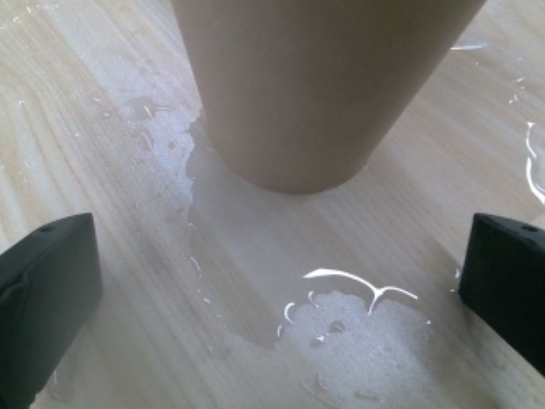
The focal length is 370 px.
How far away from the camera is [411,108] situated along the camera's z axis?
12.8cm

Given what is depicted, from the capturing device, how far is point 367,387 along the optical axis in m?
0.089

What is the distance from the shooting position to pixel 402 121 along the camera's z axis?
12.5 cm

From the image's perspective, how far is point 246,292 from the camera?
97 mm

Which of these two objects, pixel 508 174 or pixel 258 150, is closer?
pixel 258 150

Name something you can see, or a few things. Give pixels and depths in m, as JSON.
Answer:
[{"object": "paper cup", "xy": [321, 84], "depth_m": 0.066}]

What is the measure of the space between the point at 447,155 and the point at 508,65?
5.1cm

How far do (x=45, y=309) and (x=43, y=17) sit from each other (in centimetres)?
13.3

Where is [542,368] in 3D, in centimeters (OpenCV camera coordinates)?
(4.9, 3.0, 7.1)

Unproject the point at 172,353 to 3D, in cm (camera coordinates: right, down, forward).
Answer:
(-2.4, 3.7, 8.9)

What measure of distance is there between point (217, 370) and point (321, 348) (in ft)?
0.085

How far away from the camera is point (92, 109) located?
121 millimetres

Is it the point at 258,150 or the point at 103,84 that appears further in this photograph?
the point at 103,84

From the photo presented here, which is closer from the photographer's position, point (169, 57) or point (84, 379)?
point (84, 379)

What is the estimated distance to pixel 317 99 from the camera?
0.229 feet

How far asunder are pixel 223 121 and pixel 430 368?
0.256ft

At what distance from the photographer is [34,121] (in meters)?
0.117

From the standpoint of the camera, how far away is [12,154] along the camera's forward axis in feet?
0.365
